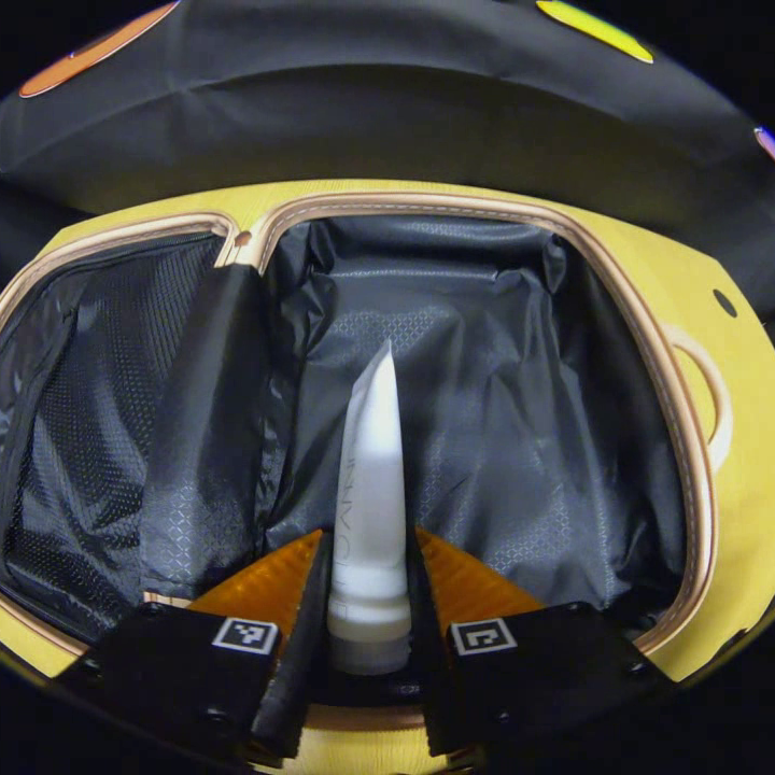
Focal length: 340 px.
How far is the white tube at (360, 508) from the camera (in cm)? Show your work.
True size ≈ 2.7 cm
Edge pixels: (336, 508), (405, 508)
Size in pixels = 405 − 336 = 69 px
Depth = focal length × true size / size in pixels = 340 × 2.7 / 69 = 13.3 cm
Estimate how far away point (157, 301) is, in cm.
15.5
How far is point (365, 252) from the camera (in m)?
0.214
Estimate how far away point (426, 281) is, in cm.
22.2
